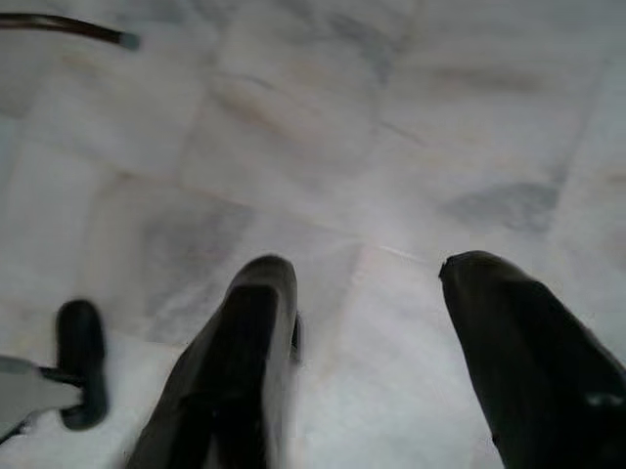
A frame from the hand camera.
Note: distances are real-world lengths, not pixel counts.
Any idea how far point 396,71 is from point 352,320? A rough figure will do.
It's about 42 cm.
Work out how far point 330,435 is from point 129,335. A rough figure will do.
About 36 cm, straight-line.
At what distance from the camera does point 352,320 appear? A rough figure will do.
The depth is 64 cm.
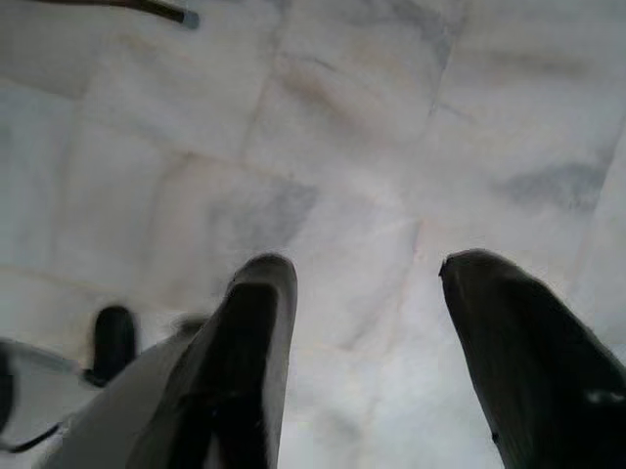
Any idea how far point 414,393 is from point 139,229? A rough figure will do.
It's about 53 cm.
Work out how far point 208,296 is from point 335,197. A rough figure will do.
About 27 cm, straight-line.
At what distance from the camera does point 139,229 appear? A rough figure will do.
The depth is 65 cm.
